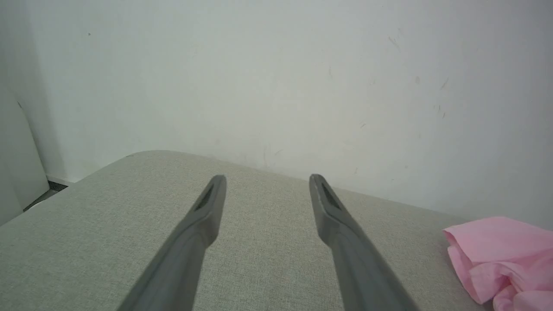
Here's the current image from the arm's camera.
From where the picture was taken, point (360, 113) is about 0.54m away.
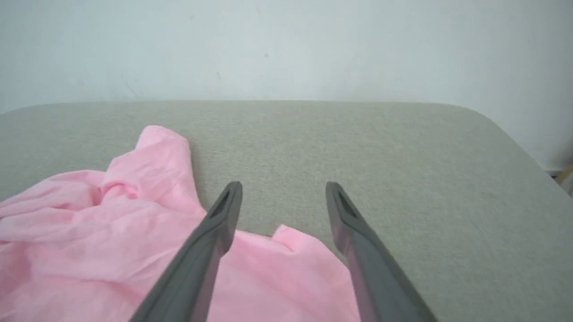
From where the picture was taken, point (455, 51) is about 0.45m away.
